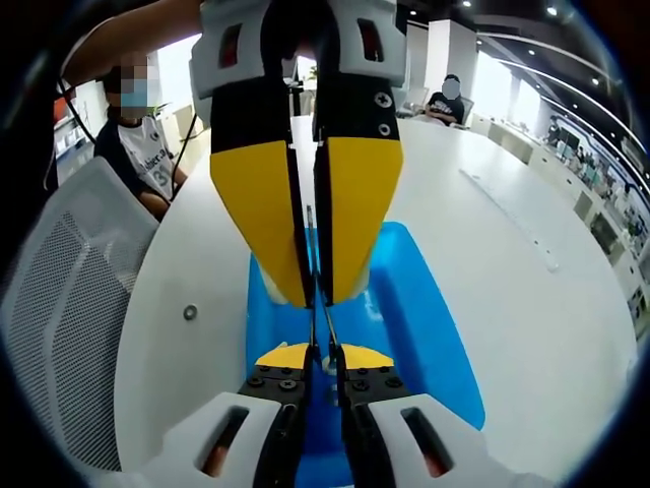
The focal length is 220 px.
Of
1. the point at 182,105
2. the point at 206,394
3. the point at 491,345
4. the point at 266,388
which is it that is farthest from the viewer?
the point at 182,105

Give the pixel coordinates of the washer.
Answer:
[190, 312]

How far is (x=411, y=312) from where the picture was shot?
0.151m

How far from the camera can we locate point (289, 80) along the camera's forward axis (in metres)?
0.642

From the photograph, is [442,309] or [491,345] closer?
[442,309]

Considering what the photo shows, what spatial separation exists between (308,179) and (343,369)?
289 mm

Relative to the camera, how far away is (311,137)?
0.467 m

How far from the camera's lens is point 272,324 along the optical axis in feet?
0.508

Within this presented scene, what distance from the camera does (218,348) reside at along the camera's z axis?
144 mm

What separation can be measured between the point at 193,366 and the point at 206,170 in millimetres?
369

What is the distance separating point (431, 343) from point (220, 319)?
0.167 metres

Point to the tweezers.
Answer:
(310, 245)

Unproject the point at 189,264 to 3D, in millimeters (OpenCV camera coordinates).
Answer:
(-152, 18, 201)

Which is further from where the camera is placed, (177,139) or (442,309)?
(177,139)

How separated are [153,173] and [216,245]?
2.403 feet

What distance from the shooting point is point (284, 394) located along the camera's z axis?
0.201 ft

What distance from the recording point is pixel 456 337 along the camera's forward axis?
102 millimetres

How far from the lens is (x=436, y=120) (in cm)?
168.0

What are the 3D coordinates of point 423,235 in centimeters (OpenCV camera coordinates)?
(11.4, -1.5, 23.9)

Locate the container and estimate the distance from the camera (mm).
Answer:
(427,325), 132 mm
